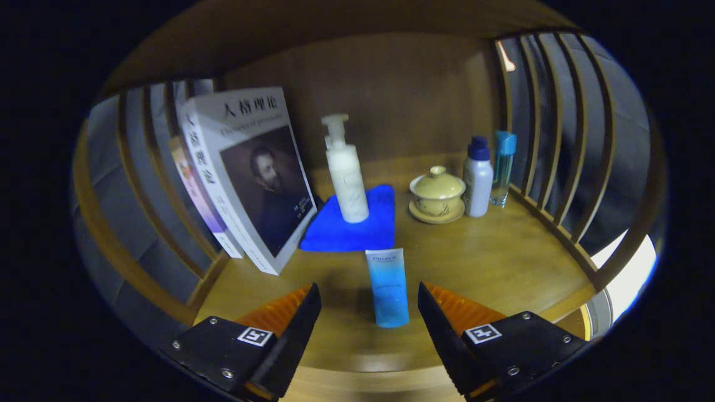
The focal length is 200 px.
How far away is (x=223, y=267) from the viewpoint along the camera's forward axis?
0.272 metres

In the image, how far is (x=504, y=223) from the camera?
0.256 metres

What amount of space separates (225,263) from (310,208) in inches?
7.50

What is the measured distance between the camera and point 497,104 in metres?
0.280

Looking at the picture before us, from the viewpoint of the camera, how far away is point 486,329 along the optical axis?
59mm

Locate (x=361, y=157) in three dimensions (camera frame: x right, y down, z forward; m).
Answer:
(0.007, -0.091, 0.365)

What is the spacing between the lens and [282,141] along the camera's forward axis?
0.889 feet

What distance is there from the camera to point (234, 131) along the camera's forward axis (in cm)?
18.2

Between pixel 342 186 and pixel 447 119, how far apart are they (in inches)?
9.17

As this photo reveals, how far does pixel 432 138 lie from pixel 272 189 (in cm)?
28.4

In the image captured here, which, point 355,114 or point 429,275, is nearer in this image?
point 429,275

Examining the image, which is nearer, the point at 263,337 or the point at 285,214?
the point at 263,337

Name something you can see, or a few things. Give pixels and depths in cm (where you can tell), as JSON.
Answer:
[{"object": "blue tube", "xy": [388, 287]}, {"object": "light blue cap", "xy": [506, 143], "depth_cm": 23.4}, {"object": "dark blue cap", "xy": [478, 149], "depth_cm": 23.1}, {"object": "wooden countertop", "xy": [492, 262], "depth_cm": 20.2}, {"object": "yellowish lidded cup", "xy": [437, 192], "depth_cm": 26.1}, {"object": "slatted wooden rail", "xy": [139, 188]}]

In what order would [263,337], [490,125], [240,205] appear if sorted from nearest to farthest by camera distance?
[263,337]
[240,205]
[490,125]

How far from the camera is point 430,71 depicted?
26.5cm

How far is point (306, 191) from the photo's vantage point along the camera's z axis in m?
0.337

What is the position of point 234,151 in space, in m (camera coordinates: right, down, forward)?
(-0.133, -0.061, 0.186)
